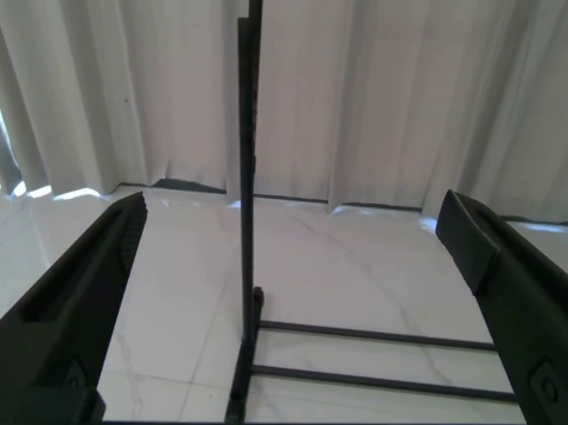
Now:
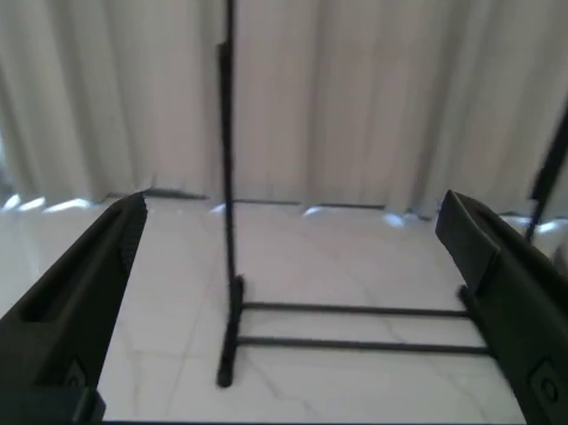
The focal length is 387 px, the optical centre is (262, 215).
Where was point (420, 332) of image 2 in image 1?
[465, 369]
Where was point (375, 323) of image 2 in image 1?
[411, 355]
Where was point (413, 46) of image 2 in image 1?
[471, 26]
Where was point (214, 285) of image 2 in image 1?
[228, 297]
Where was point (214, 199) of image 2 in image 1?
[232, 194]
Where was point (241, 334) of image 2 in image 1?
[256, 361]
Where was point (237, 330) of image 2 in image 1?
[252, 356]
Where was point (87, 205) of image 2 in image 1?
[97, 195]
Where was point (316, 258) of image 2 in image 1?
[343, 268]
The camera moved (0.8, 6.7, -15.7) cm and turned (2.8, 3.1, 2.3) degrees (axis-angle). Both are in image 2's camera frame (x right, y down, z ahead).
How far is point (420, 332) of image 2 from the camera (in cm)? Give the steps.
Same point in image 1: (465, 369)
Lens distortion: small
Corrected for the turn = (465, 369) rotated by (-2.8, -3.1, -2.3) degrees = (449, 379)
Disparity in y = 379 - 332 = 47 px
Pixels from centre = 379 - 215 = 164 px
Depth = (focal length * move down - pixels from centre * move ahead) / disparity = (387 * 6.7 - 164 * (-15.7)) / 47 = (2592.9 - (-2574.8)) / 47 = 5167.7 / 47 = 110.0 cm
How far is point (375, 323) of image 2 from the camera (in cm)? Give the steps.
Same point in image 1: (411, 355)
Lens distortion: small
Corrected for the turn = (411, 355) rotated by (-2.8, -3.1, -2.3) degrees = (396, 368)
Disparity in y = 368 - 323 = 45 px
Pixels from centre = 368 - 215 = 153 px
Depth = (focal length * move down - pixels from centre * move ahead) / disparity = (387 * 6.7 - 153 * (-15.7)) / 45 = (2592.9 - (-2402.1)) / 45 = 4995 / 45 = 111.0 cm
